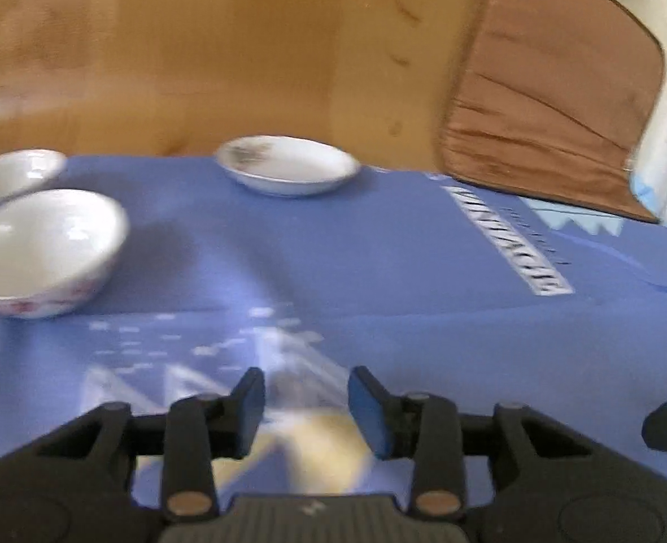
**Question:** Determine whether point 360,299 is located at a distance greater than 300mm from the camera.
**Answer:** No.

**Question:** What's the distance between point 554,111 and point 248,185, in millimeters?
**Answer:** 409mm.

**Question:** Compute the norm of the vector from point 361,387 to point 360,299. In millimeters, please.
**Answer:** 109mm.

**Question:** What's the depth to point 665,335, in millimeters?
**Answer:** 244mm.

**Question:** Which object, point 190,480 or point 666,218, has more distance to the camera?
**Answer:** Point 666,218.

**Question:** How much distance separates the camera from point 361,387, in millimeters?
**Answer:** 124mm.

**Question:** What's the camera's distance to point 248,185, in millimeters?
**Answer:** 314mm.

